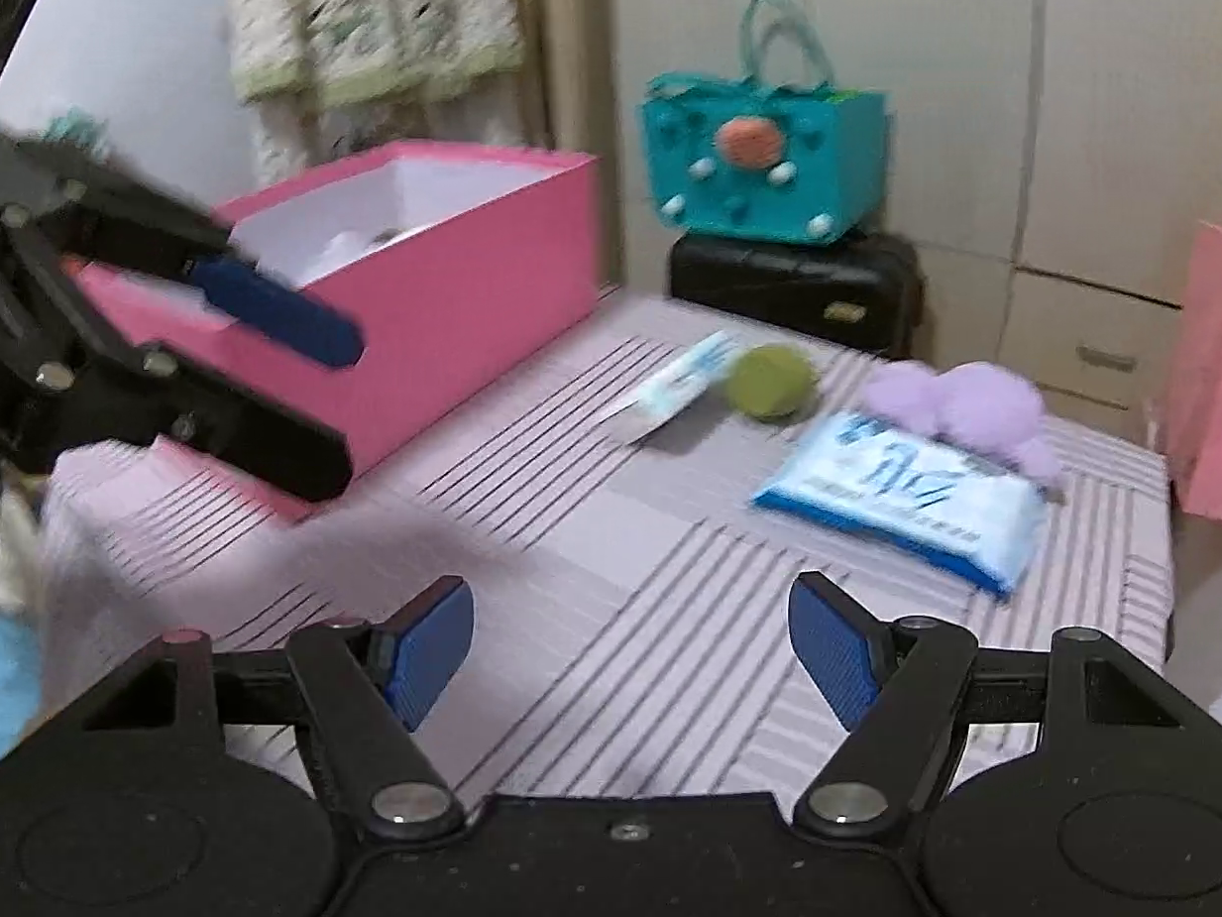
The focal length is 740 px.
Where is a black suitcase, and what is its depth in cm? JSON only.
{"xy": [798, 283], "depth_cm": 96.0}
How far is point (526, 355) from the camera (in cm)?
46.6
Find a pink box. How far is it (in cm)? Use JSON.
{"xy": [461, 292], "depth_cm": 39.5}
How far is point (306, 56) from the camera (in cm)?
105.8
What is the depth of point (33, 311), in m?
0.108
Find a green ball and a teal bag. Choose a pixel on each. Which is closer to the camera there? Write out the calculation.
Green ball: pixel (768, 382), depth ≈ 38.3 cm
Teal bag: pixel (768, 164), depth ≈ 91.8 cm
Comparison: 38.3 < 91.8
Closer: green ball
